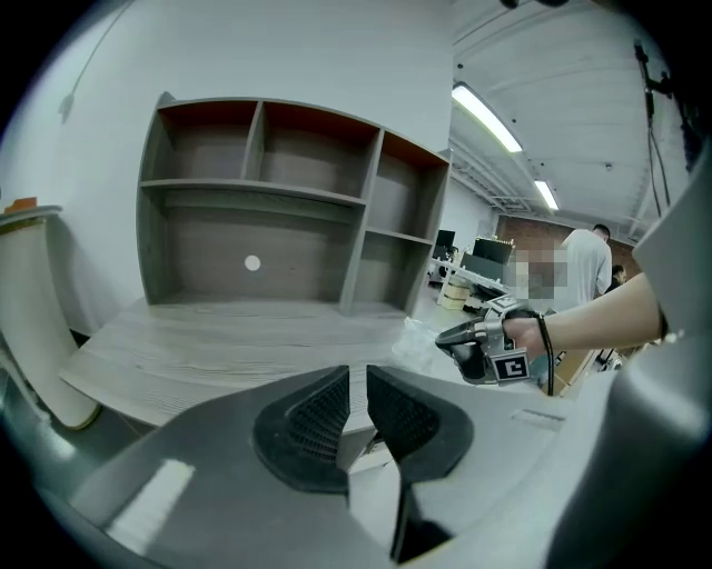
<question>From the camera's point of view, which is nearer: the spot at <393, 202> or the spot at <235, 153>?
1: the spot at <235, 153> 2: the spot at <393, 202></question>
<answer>1</answer>
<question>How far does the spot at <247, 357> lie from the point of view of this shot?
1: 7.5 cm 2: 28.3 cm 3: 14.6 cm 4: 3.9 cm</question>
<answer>2</answer>
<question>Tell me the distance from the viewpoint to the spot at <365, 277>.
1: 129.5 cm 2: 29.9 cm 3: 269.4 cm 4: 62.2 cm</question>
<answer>4</answer>
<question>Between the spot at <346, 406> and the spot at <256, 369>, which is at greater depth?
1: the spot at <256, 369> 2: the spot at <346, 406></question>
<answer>1</answer>
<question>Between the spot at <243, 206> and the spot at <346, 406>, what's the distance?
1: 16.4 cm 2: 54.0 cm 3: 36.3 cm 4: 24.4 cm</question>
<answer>2</answer>
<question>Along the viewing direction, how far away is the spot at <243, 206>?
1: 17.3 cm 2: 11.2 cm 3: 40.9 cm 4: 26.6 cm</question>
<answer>3</answer>
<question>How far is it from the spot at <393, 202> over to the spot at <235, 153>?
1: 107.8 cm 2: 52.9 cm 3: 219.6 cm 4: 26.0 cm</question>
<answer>2</answer>
